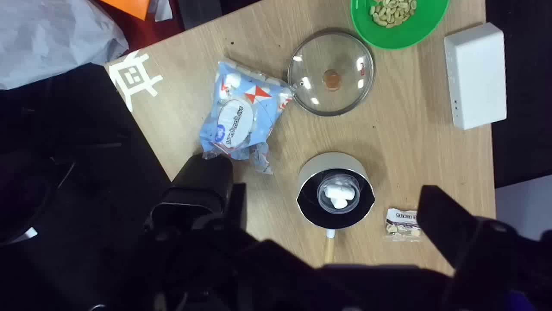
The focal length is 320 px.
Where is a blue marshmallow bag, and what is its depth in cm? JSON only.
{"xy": [253, 95], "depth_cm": 61.9}
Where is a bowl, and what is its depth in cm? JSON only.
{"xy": [395, 38], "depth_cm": 55.8}
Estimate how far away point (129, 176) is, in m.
1.664
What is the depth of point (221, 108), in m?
0.640
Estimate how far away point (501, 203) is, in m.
1.526
